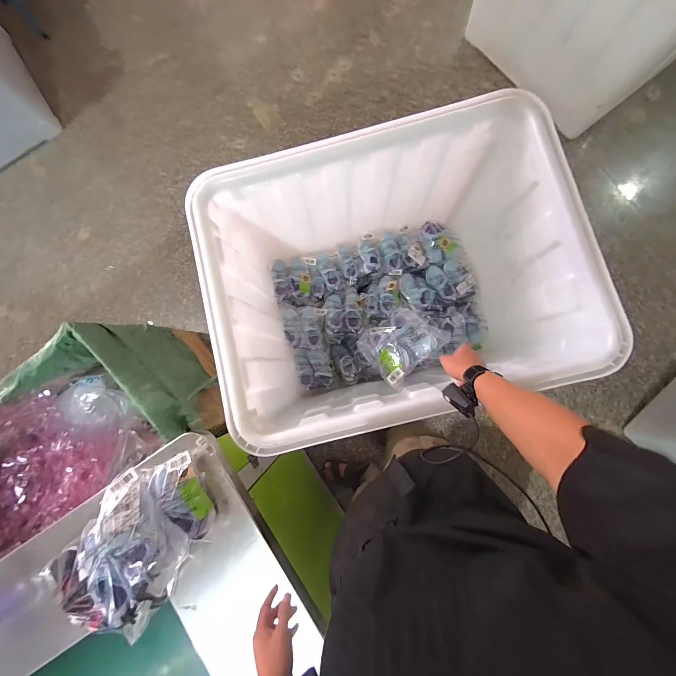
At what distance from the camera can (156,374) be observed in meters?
0.865

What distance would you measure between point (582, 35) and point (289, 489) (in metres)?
1.963

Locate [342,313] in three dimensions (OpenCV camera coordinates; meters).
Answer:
(0.019, -0.100, 1.171)

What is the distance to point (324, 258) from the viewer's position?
47.01 inches

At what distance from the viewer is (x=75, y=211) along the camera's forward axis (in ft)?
5.110

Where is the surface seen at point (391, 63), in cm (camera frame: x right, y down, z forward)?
(27.9, -143.8, 151.3)

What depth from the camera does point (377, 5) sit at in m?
1.562

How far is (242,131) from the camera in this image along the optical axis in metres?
1.562

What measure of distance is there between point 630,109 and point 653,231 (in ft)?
1.907

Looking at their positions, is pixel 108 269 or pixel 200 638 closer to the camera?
pixel 200 638

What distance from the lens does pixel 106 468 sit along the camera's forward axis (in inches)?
41.07

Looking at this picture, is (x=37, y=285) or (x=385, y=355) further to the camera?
(x=37, y=285)

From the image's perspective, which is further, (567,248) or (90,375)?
(90,375)

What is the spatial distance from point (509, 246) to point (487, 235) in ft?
0.399

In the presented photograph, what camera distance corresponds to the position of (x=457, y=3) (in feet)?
4.719

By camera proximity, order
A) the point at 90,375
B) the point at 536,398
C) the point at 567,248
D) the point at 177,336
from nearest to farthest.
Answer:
the point at 536,398, the point at 567,248, the point at 90,375, the point at 177,336

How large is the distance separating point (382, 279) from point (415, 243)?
0.207m

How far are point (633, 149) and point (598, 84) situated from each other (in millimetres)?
400

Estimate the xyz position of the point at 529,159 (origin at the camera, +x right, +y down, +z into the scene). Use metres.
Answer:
(0.504, -0.469, 0.760)

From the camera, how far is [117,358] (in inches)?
32.09

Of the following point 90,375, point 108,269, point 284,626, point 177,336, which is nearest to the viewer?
point 284,626

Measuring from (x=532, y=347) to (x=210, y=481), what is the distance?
3.349ft

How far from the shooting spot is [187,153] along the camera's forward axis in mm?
1558
